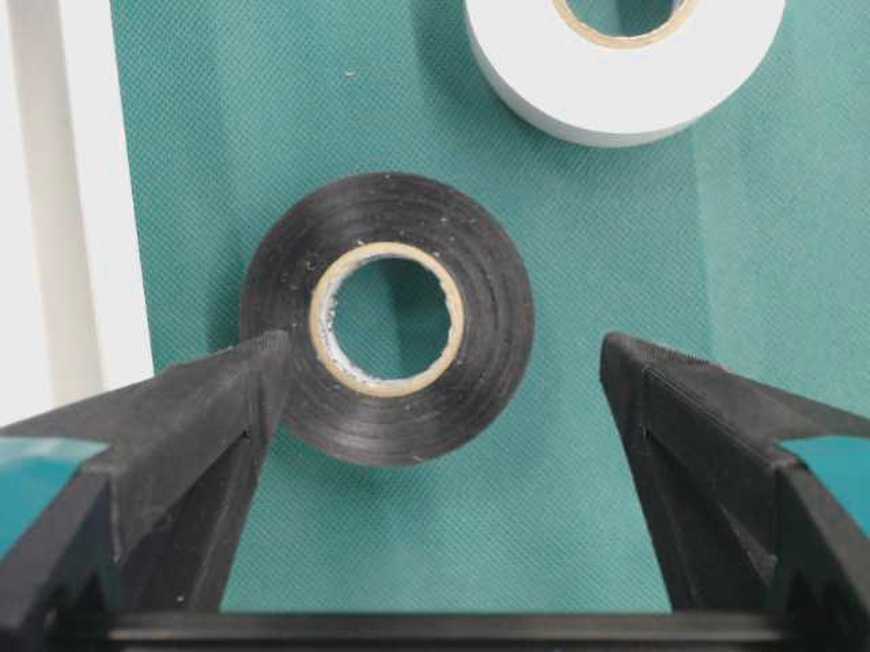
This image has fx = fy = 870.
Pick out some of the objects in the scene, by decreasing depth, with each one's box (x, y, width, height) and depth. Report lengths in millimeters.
- white plastic tray: [0, 0, 154, 425]; 223 mm
- black tape roll: [241, 174, 293, 292]; 206 mm
- white tape roll: [466, 0, 320, 147]; 202 mm

